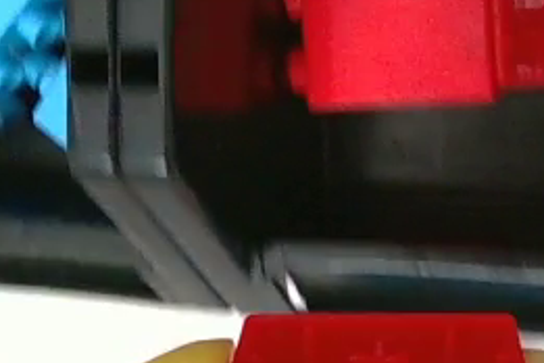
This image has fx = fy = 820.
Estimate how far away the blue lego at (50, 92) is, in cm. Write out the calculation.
Real span ~ 1.5 cm
Opposite edges: (49, 136), (52, 69)
Span in the image = sqrt((52 - 49)**2 + (136 - 69)**2) = 67 px
Distance = focal length * real span / span in the image = 820 * 1.5 / 67 = 18.4 cm
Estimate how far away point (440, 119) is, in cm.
19.5
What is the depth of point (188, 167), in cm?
13.4
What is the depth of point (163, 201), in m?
0.136
